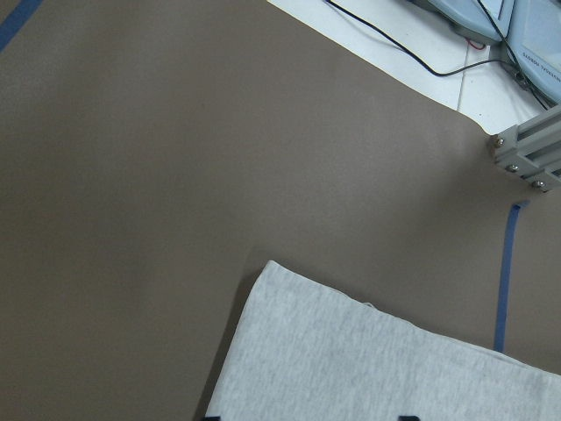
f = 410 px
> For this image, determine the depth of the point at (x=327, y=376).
around 0.255 metres
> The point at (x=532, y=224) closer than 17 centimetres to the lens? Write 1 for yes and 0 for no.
0
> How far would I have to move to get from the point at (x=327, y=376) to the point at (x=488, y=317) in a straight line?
around 0.150 metres
